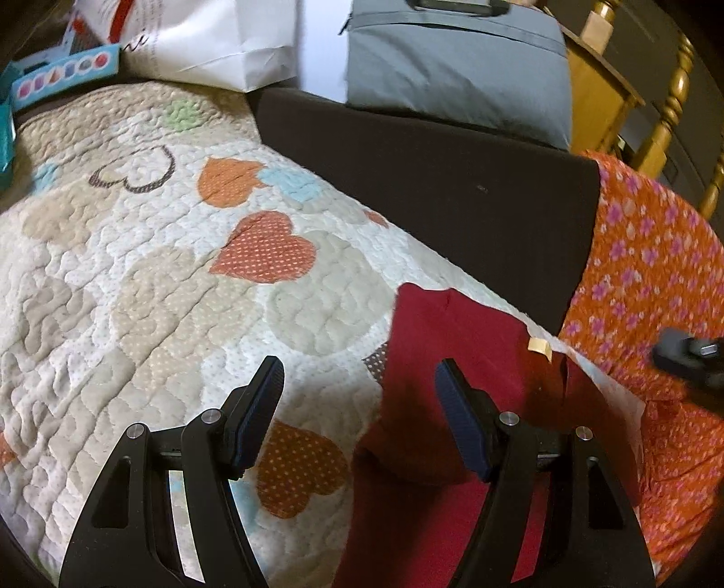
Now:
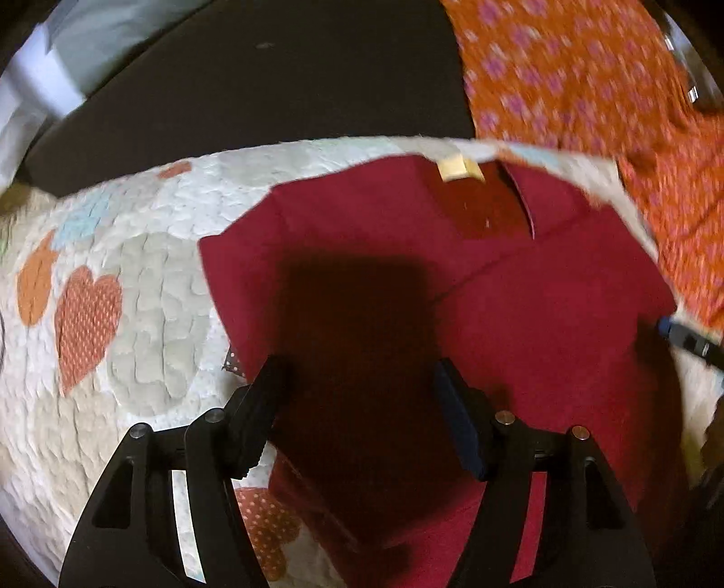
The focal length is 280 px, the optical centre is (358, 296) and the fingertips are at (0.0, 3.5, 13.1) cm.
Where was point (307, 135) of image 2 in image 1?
[463, 267]
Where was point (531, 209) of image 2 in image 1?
[568, 391]
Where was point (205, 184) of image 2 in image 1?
[397, 247]
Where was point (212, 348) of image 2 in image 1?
[364, 344]
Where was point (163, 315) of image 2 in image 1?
[340, 301]
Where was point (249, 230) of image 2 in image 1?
[426, 303]
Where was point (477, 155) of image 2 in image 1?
[554, 346]
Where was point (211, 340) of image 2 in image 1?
[365, 339]
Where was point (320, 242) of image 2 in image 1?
[454, 336]
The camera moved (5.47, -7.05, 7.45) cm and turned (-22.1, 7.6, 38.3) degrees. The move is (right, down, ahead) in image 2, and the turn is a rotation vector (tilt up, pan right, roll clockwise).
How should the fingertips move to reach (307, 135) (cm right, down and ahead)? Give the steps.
Match in image 1: (463, 267)
Lens distortion: too large to triangulate
Estimated depth ≈ 26.2 cm
Right of the camera ≈ -5.5 cm
Down from the camera ≈ -17.3 cm
Offset = (right, down, depth) − fingertips = (-5.5, -17.3, 26.2) − (0.0, 3.5, 13.1) = (-5.5, -20.8, 13.1) cm
If I closed now, would that point be between the fingertips? no
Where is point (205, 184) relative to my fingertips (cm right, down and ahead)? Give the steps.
Match in image 1: (397, 247)
Lens distortion: too large to triangulate
Estimated depth ≈ 19.6 cm
Right of the camera ≈ -12.9 cm
Down from the camera ≈ -9.4 cm
Offset = (right, down, depth) − fingertips = (-12.9, -9.4, 19.6) − (0.0, 3.5, 13.1) = (-12.9, -12.9, 6.5) cm
If I closed now, would that point be between the fingertips? no
